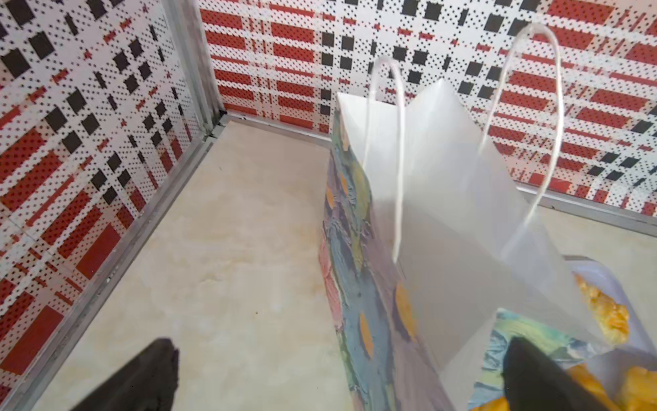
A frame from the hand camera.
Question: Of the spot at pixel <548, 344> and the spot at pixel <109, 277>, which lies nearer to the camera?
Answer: The spot at pixel <548, 344> is closest.

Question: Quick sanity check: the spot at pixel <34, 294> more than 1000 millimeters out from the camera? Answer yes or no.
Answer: no

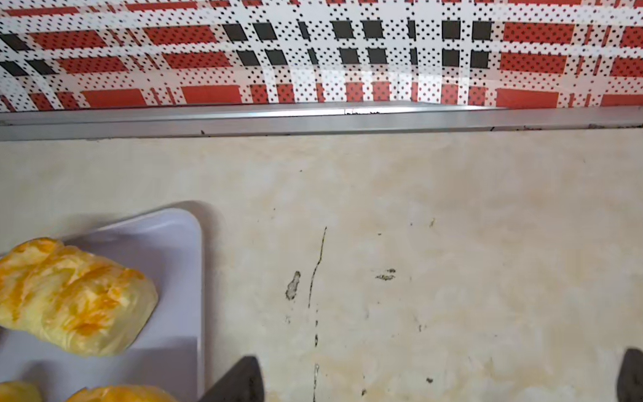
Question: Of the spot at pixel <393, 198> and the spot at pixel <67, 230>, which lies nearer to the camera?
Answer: The spot at pixel <393, 198> is closest.

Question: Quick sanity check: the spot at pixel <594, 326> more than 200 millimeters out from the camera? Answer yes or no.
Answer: yes

